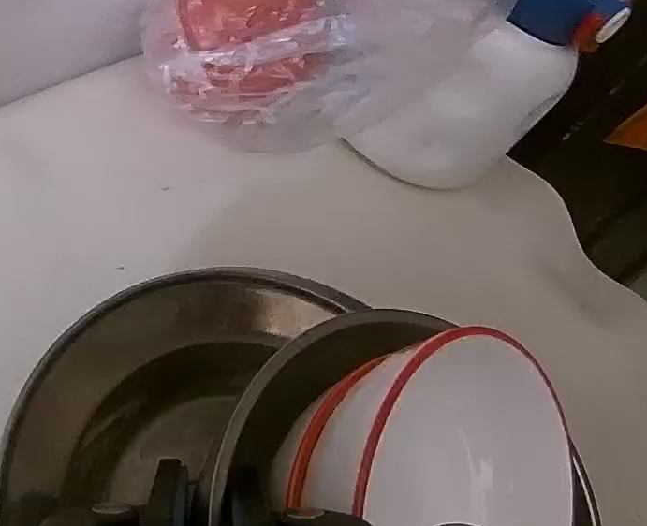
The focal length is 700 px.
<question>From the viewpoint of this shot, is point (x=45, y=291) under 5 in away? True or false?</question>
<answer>false</answer>
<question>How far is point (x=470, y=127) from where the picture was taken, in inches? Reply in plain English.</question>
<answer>The depth is 12.0 in.</answer>
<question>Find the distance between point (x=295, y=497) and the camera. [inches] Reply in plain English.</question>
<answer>Somewhere near 5.0 in.</answer>
